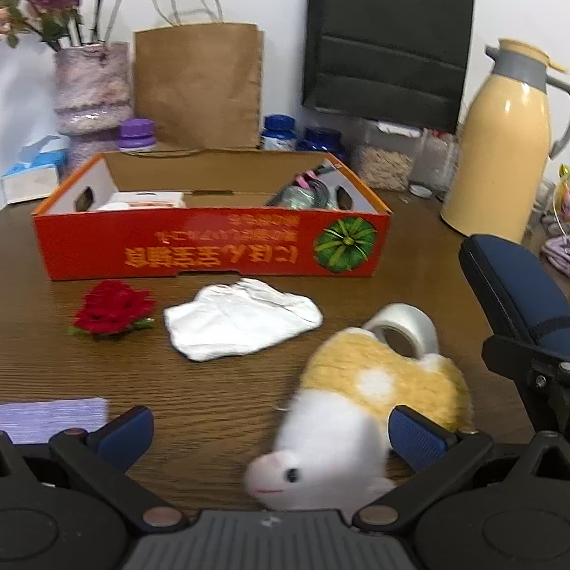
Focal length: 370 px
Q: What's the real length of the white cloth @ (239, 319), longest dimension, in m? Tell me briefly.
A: Measured end to end, the white cloth @ (239, 319) is approximately 0.115m.
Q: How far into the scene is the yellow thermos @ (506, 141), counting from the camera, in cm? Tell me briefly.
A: From the lens, the yellow thermos @ (506, 141) is about 37.3cm away.
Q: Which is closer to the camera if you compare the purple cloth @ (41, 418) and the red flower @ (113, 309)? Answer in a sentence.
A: The purple cloth @ (41, 418) and the red flower @ (113, 309) differ in depth, and the closer of them is the purple cloth.
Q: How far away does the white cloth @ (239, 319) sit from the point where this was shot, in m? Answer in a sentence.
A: The distance between the lens and the white cloth @ (239, 319) is 0.272m.
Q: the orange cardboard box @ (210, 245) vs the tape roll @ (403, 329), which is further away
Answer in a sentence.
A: When the orange cardboard box @ (210, 245) and the tape roll @ (403, 329) are compared by camera distance, the farther is the orange cardboard box.
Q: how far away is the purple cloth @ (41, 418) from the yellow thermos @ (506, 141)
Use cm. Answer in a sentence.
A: The Euclidean distance from the yellow thermos @ (506, 141) to the purple cloth @ (41, 418) measures 56.9cm.
